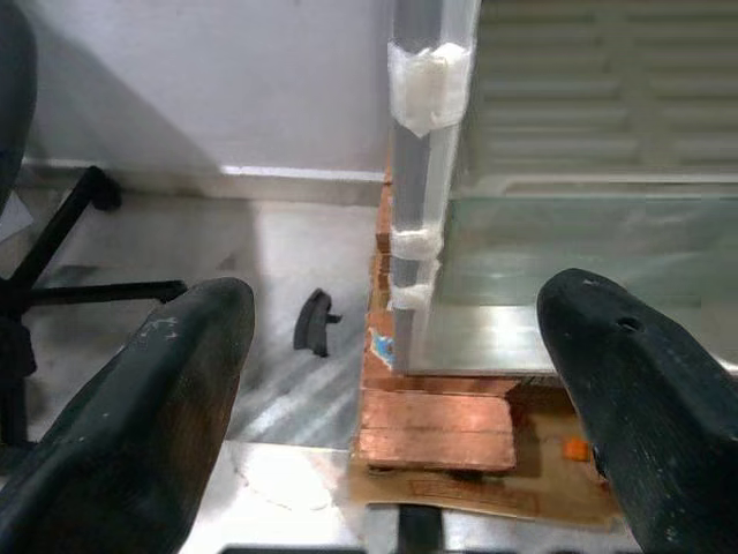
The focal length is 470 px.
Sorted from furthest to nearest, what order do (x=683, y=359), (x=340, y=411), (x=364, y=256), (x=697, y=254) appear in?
(x=364, y=256)
(x=340, y=411)
(x=697, y=254)
(x=683, y=359)

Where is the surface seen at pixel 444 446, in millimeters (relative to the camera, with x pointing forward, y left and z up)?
(596, -95, -211)

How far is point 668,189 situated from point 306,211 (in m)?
0.678

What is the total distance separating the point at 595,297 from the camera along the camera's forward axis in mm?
85

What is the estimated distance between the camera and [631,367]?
0.069 m

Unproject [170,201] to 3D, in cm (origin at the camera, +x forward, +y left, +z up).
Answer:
(94.4, 40.6, 16.1)

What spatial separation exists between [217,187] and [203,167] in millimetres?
46

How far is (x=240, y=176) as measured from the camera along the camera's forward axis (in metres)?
0.892

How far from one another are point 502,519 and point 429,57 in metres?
0.665

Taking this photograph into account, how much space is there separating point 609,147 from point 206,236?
0.747 meters

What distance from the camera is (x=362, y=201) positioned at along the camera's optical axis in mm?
917

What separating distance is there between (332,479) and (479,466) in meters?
0.234

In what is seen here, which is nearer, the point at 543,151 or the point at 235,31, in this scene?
the point at 543,151

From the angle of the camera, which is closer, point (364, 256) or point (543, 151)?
point (543, 151)

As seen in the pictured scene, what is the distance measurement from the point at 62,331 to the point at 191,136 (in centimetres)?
42.9

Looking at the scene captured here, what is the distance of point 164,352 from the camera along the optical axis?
2.56 inches

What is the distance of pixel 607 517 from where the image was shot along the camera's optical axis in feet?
2.128

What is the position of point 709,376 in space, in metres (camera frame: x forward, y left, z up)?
(0.062, -0.046, -0.013)

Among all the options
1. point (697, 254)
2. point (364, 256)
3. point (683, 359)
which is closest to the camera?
point (683, 359)

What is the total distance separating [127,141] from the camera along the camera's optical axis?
2.795 ft

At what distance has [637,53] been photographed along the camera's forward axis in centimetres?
40.0

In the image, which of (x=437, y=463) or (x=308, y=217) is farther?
(x=308, y=217)

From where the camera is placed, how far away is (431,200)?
0.257 m
